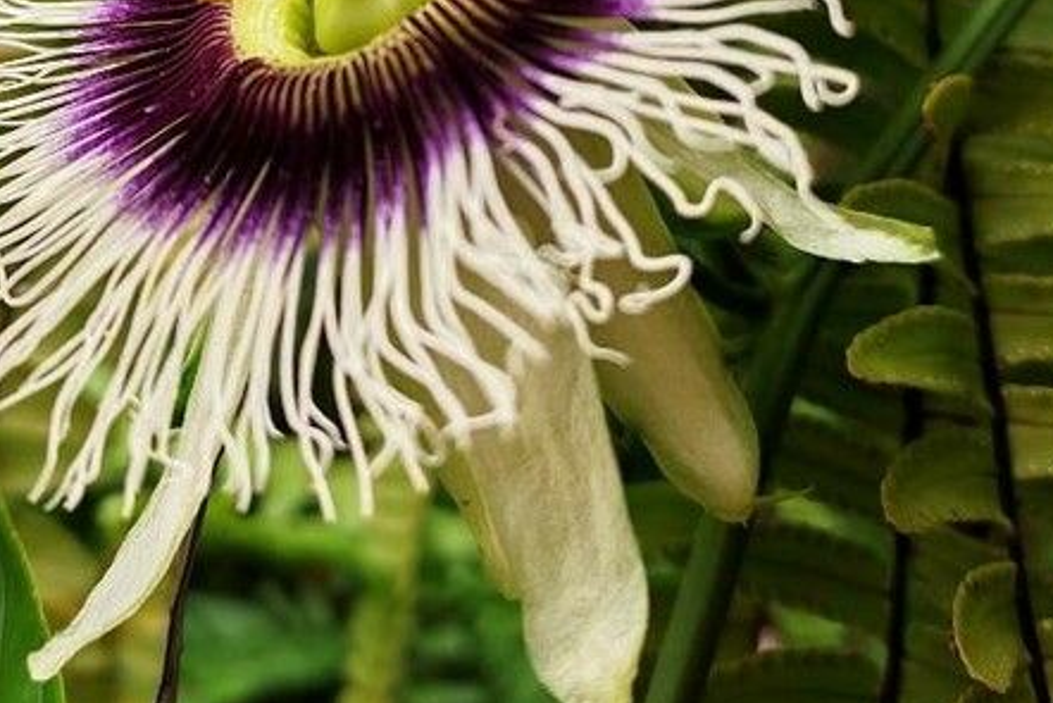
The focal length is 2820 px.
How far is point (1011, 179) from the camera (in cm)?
16.1
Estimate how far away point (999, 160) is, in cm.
16.3
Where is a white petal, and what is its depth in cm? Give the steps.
Location: (158, 513)
Opposite edges: (53, 675), (234, 308)
Span in the image = √((234 − 53)² + (675 − 308)²) = 409 px
True span ≈ 2.0 cm
Distance = focal length × true span / span in the image = 2820 × 2.0 / 409 = 13.8 cm
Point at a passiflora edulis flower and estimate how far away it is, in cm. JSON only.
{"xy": [391, 103], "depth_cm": 15.1}
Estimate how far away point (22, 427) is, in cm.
21.3
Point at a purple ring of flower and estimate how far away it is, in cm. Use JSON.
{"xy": [415, 72], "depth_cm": 15.2}
